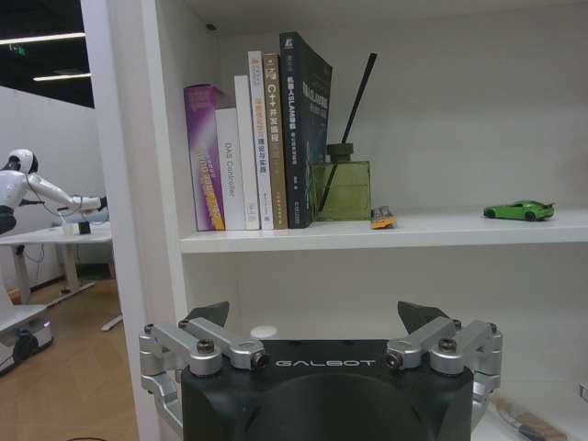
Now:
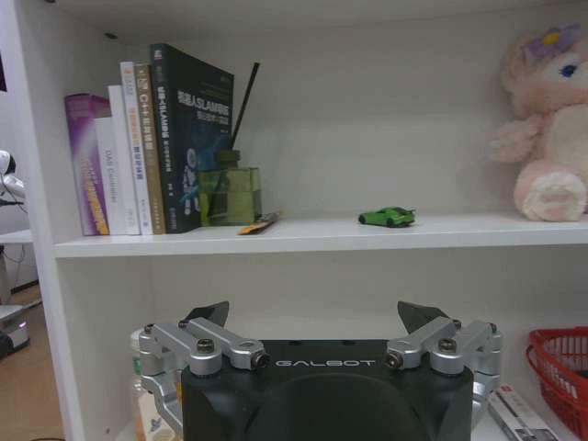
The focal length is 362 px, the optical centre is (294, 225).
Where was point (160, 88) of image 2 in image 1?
[289, 78]
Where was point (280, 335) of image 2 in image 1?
[369, 333]
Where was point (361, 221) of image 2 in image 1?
[488, 215]
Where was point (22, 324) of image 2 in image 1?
[46, 324]
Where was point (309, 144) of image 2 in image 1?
[407, 138]
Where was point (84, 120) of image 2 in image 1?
[204, 112]
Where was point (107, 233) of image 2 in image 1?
[223, 229]
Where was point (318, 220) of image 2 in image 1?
[428, 214]
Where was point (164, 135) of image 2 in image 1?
[292, 127]
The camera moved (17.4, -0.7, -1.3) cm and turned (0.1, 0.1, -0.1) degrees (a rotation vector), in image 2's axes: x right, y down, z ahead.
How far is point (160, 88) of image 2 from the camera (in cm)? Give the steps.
In image 1: (289, 78)
Lens distortion: small
Corrected for the turn = (289, 78) rotated by (-0.1, -0.1, 0.1) degrees = (289, 79)
Disparity in x = 289 - 160 = 129 px
Pixels from centre = 289 - 294 = -5 px
Depth = (focal length * move right - pixels from centre * move ahead) / disparity = (362 * 17.4 - (-5) * (-1.3)) / 129 = (6298.8 - 6.5) / 129 = 6292.3 / 129 = 48.8 cm
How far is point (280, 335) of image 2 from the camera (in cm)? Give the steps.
In image 1: (369, 333)
Lens distortion: small
Corrected for the turn = (369, 333) rotated by (-0.1, -0.1, 0.1) degrees = (368, 334)
Disparity in x = 368 - 280 = 88 px
Pixels from centre = 368 - 294 = 74 px
Depth = (focal length * move right - pixels from centre * move ahead) / disparity = (362 * 17.4 - 74 * (-1.3)) / 88 = (6298.8 - (-96.2)) / 88 = 6395 / 88 = 72.7 cm
